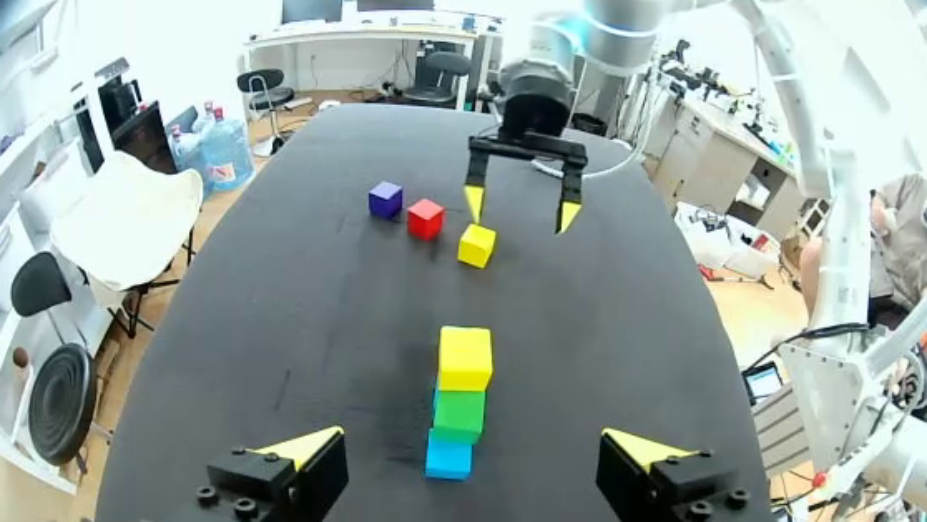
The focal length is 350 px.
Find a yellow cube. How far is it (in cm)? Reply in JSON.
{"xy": [464, 369], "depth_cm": 20.3}
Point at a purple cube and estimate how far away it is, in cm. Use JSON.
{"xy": [386, 195], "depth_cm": 39.0}
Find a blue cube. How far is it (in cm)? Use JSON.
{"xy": [449, 461], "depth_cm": 22.1}
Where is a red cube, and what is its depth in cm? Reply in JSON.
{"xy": [424, 215], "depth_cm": 37.6}
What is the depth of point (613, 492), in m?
0.086
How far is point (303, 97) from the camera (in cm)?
255.0
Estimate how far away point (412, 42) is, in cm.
232.6
